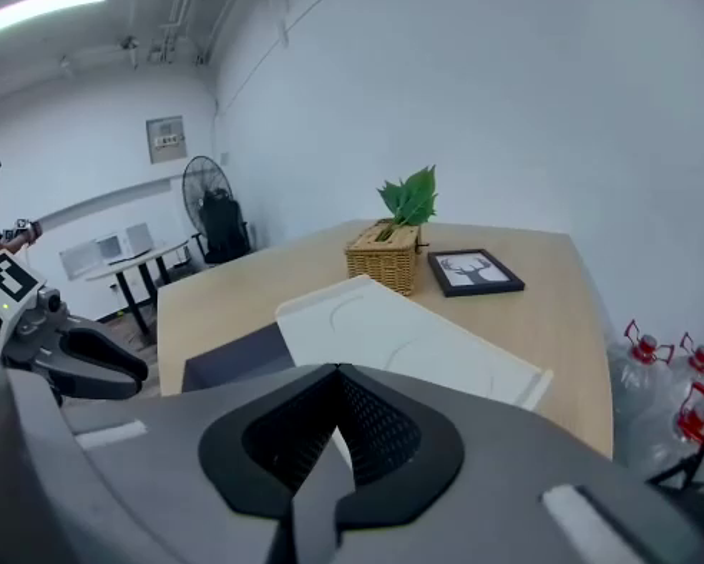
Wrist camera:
From where this photo was taken, how far away is the point at (395, 163) (cm)? Digits only.
89.0
From where this photo was taken, how far away is the point at (414, 196) (cm)? Digits only.
45.4
From where this photo was taken, how far away is the point at (274, 249) (cm)? Digits only.
84.1
From where this photo was taken, how far away is the point at (304, 149) (cm)? Digits only.
124.6
From where this photo was taken, how far away is the point at (251, 181) (cm)? Digits only.
188.9
